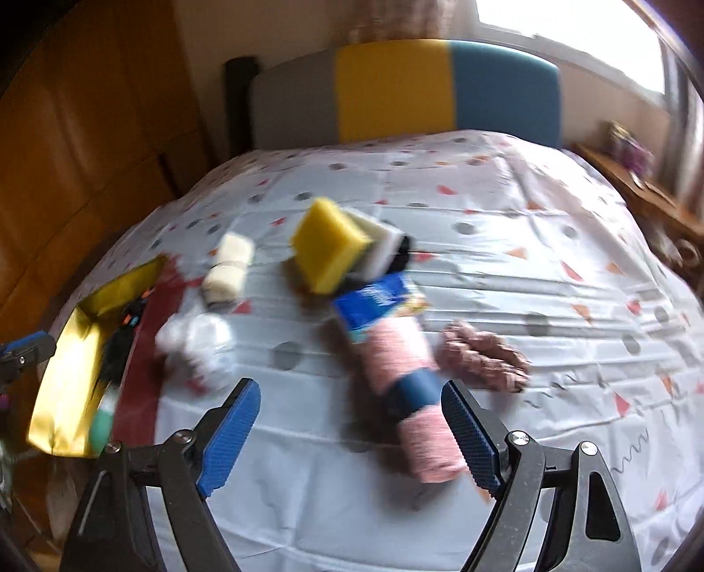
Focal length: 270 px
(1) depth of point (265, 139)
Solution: 85.3cm
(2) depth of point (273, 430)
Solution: 18.9cm
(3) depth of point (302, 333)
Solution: 24.9cm
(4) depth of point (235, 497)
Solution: 15.0cm
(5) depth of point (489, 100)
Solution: 54.7cm
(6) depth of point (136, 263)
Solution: 42.5cm
